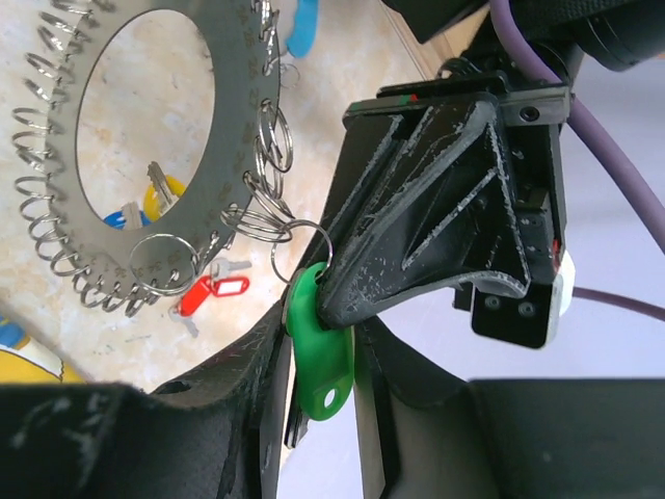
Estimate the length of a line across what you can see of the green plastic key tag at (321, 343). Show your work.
Actual span ≈ 4.5 cm
Opposite edges: (309, 268), (333, 415)
Apparent span = sqrt((333 - 309)^2 + (415 - 268)^2) = 149 px
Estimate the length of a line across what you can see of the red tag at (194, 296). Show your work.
Actual span ≈ 4.5 cm
Opposite edges: (180, 314), (210, 279)
Apparent span = sqrt((210 - 180)^2 + (314 - 279)^2) = 46 px
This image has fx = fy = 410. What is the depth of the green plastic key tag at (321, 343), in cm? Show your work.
Depth = focal length * actual span / apparent span = 410 * 4.5 / 149 = 12.4 cm
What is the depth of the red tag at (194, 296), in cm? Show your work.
Depth = focal length * actual span / apparent span = 410 * 4.5 / 46 = 40.1 cm
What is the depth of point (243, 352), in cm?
9.0
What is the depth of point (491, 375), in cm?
57.2
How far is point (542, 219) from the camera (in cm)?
15.6
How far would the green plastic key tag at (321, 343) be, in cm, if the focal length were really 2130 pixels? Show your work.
Depth = focal length * actual span / apparent span = 2130 * 4.5 / 149 = 64.3 cm
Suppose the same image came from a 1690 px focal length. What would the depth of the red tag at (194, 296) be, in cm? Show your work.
Depth = focal length * actual span / apparent span = 1690 * 4.5 / 46 = 165.3 cm
